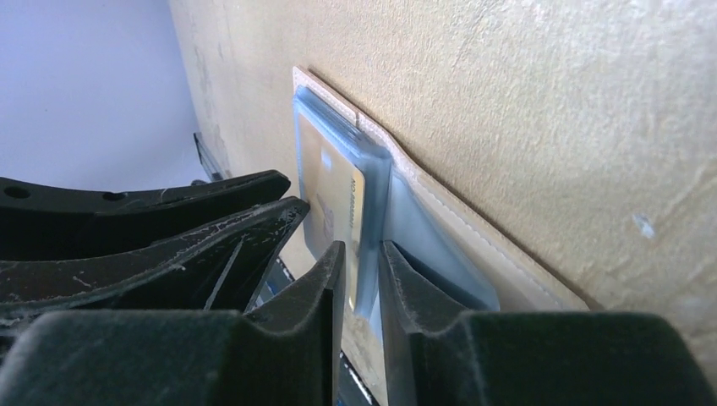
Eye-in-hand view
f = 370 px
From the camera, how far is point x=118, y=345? 3.2 centimetres
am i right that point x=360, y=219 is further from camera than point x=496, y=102 yep
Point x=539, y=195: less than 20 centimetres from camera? yep
